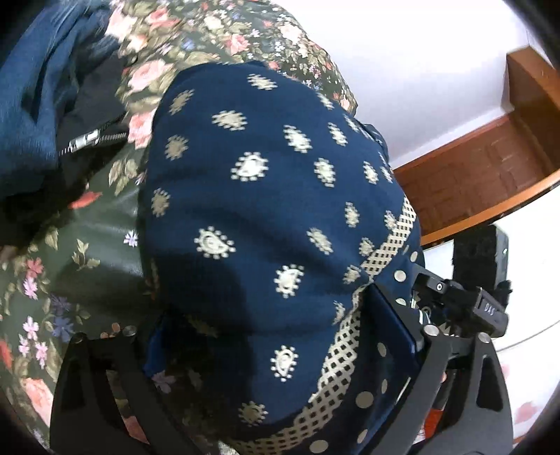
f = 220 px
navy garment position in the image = (266, 196)
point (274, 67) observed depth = 34.5 centimeters
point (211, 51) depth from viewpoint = 17.3 centimeters
